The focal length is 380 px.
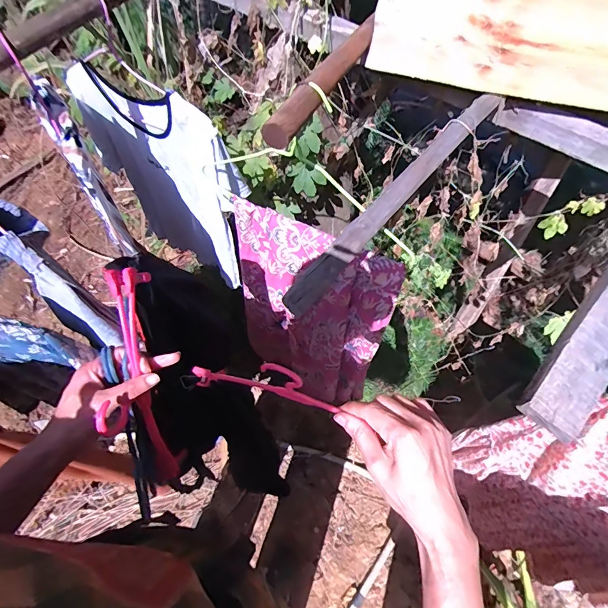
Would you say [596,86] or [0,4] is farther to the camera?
[0,4]

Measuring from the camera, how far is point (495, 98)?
54.9 centimetres

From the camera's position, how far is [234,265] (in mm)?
1015

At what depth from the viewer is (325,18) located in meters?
0.63

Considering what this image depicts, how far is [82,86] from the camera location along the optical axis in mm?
752

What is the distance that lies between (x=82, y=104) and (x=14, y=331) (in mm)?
552

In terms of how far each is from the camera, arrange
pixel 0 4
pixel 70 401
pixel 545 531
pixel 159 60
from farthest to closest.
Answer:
pixel 0 4 → pixel 159 60 → pixel 545 531 → pixel 70 401

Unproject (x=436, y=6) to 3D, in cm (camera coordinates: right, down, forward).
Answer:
(20.5, -46.1, 58.3)

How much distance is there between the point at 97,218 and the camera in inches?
70.14

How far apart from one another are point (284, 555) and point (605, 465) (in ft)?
3.02

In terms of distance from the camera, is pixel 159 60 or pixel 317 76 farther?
pixel 159 60

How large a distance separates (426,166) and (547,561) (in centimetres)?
107.1

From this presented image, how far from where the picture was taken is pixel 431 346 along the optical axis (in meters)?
1.40

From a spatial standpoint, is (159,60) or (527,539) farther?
(159,60)

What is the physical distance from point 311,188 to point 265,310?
1.043 feet

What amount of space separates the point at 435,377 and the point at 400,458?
3.924 ft

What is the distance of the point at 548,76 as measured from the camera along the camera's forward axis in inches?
21.28

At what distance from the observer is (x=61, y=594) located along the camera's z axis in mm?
214

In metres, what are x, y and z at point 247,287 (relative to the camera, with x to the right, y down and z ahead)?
(-0.136, -0.041, 0.908)

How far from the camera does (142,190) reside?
103.0 cm

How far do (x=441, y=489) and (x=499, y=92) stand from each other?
54.1cm

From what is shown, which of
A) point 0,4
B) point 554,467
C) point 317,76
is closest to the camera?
point 317,76

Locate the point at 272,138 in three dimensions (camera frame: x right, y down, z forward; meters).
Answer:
(-0.033, -0.174, 0.397)
